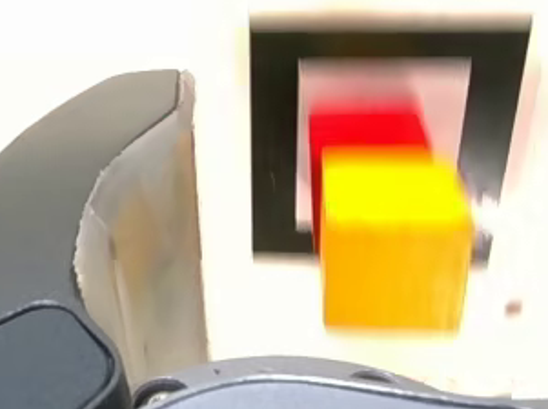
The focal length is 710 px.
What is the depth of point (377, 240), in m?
0.198
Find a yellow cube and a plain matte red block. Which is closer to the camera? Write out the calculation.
Yellow cube: at (395, 208), depth ≈ 20.1 cm
Plain matte red block: at (386, 124), depth ≈ 25.6 cm
Compare the depths: 20.1 < 25.6
Closer: yellow cube
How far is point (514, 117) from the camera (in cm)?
26.2
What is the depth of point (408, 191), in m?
0.209
